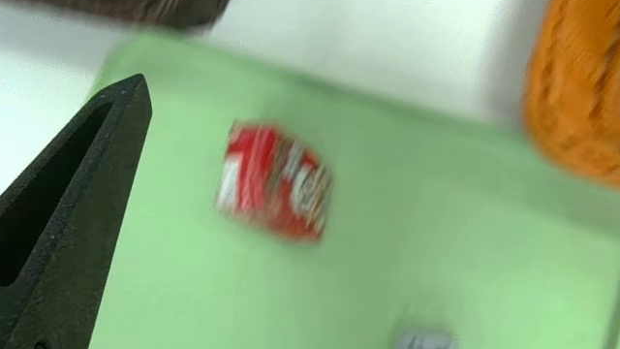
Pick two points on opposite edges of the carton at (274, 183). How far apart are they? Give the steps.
Actual span ≈ 5.5 cm
Edge pixels: (267, 231), (283, 131)
Span in the image = √((283 - 267)² + (231 - 131)²) = 101 px
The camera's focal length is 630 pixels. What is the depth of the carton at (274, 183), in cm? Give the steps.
Distance = focal length × actual span / span in the image = 630 × 5.5 / 101 = 34.3 cm
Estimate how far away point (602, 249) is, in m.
0.36
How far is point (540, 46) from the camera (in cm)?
32.6
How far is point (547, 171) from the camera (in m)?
0.39
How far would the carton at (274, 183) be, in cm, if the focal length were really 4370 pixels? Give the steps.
Distance = focal length × actual span / span in the image = 4370 × 5.5 / 101 = 238.0 cm
